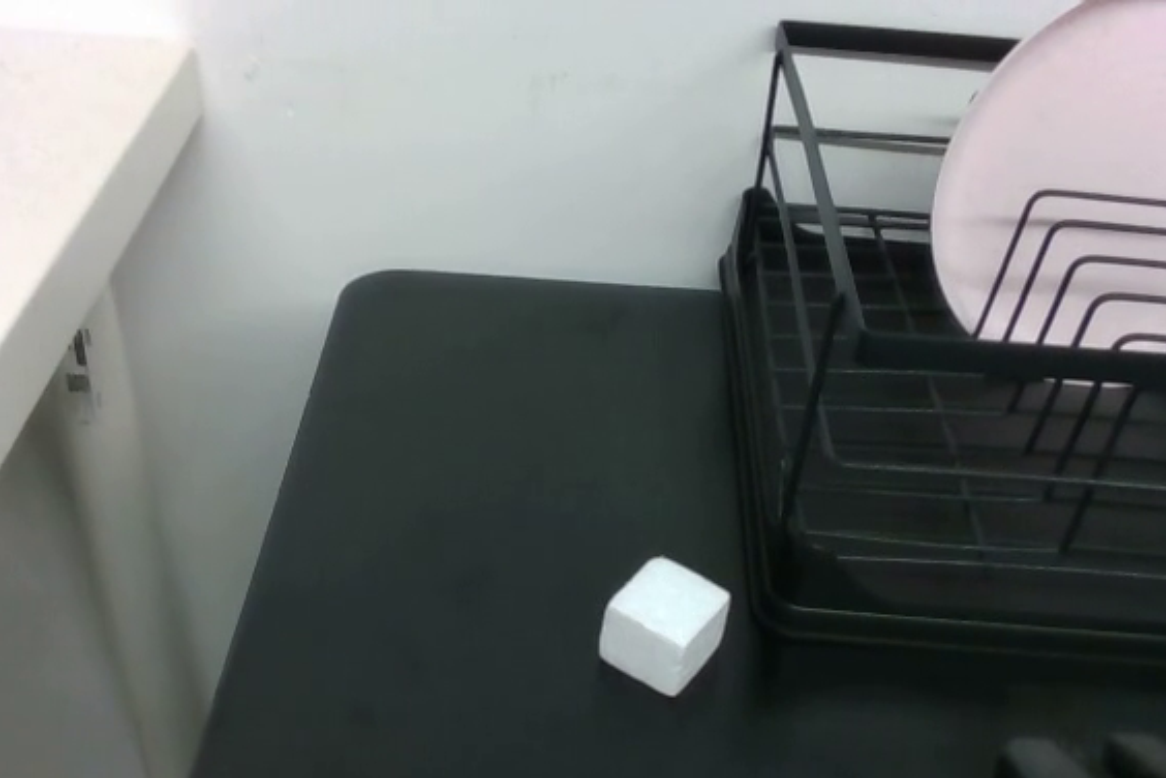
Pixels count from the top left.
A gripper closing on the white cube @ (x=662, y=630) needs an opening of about five centimetres.
